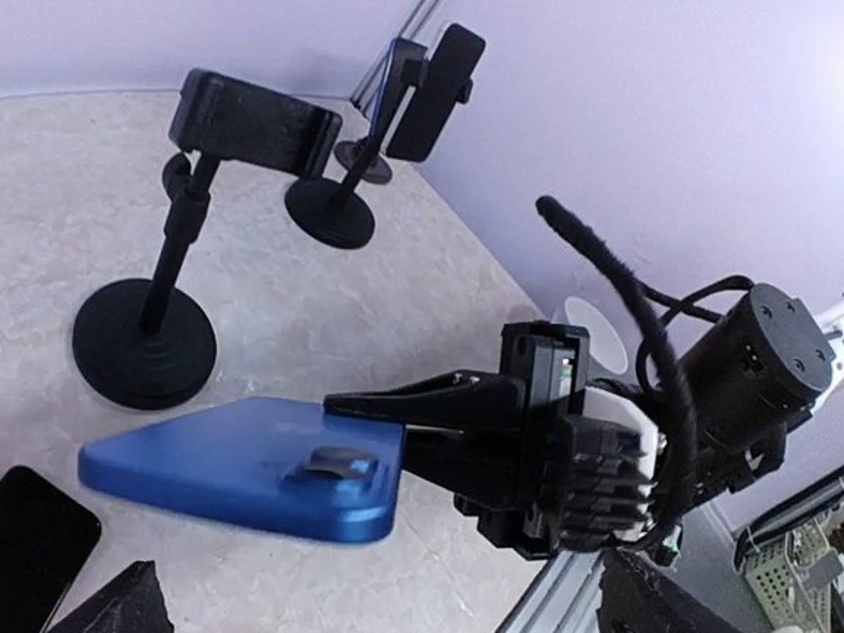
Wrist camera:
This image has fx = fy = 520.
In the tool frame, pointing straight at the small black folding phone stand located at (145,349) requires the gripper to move down.
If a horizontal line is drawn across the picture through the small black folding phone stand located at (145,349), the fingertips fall below it.
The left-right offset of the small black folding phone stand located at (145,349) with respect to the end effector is 0.163 m left.
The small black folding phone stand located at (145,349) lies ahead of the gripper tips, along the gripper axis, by 0.242 m.
